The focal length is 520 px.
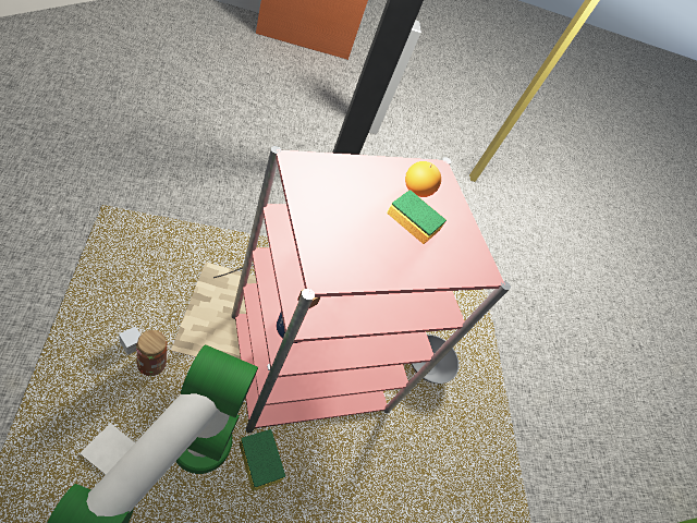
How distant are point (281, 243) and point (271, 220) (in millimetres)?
59

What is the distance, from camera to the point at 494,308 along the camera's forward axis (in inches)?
102.66

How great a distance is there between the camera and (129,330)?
1.249 meters

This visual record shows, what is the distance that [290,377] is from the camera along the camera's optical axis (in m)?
1.171

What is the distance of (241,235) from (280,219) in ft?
1.828

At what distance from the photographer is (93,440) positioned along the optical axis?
111.9cm

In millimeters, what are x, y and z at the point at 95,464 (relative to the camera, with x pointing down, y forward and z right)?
(429, 1094, -535)

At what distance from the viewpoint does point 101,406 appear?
1.169 m

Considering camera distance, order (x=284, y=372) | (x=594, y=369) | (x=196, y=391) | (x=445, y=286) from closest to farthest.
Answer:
(x=445, y=286)
(x=196, y=391)
(x=284, y=372)
(x=594, y=369)

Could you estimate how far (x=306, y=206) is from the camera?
88.2cm

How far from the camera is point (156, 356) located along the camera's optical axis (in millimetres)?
1169

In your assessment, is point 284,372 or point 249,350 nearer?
point 284,372

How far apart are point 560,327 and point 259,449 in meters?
1.974

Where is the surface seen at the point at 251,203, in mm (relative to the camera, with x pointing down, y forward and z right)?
(-286, 2543, -479)

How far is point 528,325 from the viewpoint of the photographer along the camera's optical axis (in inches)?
102.75

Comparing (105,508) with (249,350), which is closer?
(105,508)

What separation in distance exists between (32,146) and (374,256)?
2.168 metres
